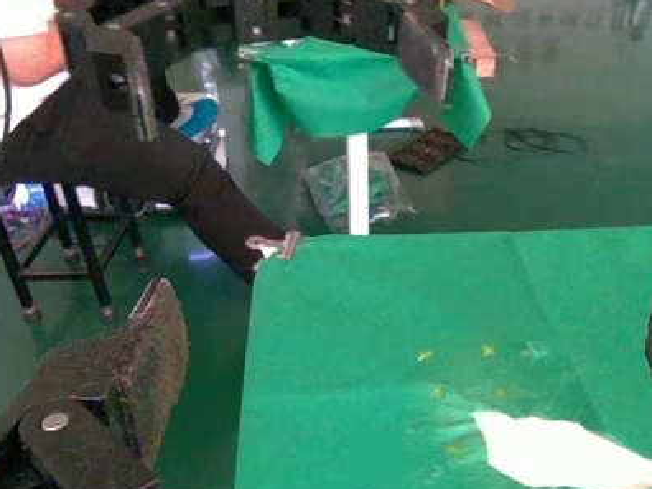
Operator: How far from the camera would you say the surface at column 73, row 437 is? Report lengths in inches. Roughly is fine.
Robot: about 4 inches
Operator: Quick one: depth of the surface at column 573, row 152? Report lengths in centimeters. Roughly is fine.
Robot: about 221 centimeters
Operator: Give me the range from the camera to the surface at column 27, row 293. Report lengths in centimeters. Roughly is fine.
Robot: about 181 centimeters
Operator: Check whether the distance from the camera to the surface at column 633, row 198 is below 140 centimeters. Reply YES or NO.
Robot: NO
